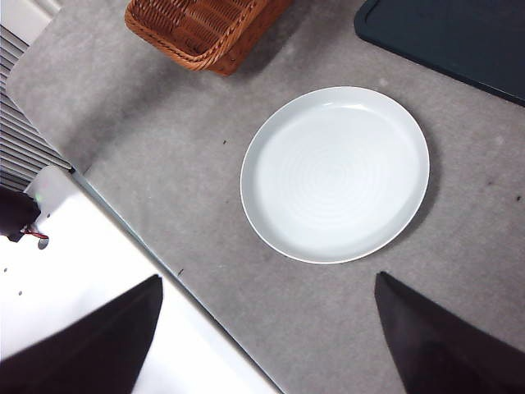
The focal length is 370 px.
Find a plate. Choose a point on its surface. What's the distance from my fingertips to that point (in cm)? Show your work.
Where the fingertips would meet: pixel (271, 284), depth ≈ 12.3 cm
Plate: pixel (336, 166), depth ≈ 37.5 cm
Forward = object depth - fingertip depth = 37.5 - 12.3 = 25.2 cm
Right of the fingertips ≈ 6.8 cm
Down from the fingertips ≈ -6.0 cm
Distance = √(forward² + right² + down²) = √(25.2² + 6.8² + (-6.0)²) = 26.8 cm
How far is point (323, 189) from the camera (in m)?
0.372
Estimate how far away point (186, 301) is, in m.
0.393
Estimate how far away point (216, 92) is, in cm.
47.3
